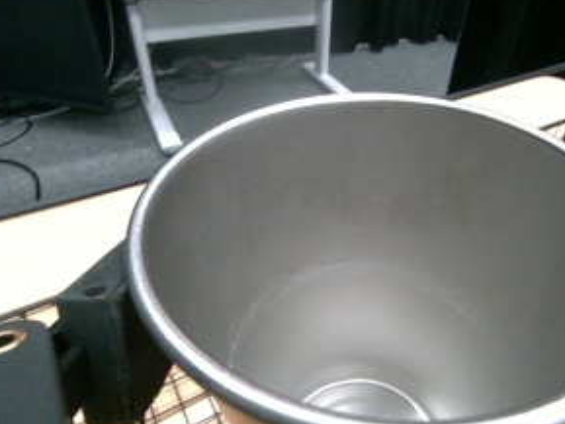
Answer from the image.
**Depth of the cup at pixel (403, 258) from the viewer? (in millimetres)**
128 mm

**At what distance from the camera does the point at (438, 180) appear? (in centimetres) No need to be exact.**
11 cm

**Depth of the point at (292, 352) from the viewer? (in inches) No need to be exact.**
5 in

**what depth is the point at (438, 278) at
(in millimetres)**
122 mm

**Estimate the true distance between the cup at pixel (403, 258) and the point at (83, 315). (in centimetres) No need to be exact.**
9 cm

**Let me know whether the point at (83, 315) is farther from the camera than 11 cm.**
No

